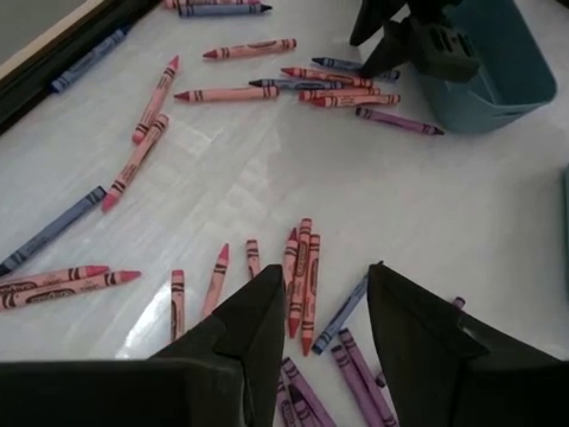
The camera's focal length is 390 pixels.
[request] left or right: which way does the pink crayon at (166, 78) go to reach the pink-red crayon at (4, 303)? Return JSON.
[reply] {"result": "left"}
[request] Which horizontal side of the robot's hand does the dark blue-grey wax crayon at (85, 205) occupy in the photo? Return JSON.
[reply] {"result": "left"}
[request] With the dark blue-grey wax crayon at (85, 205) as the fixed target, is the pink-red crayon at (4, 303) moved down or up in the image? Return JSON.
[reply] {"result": "up"}
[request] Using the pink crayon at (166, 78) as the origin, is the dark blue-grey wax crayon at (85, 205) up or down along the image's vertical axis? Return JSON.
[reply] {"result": "down"}
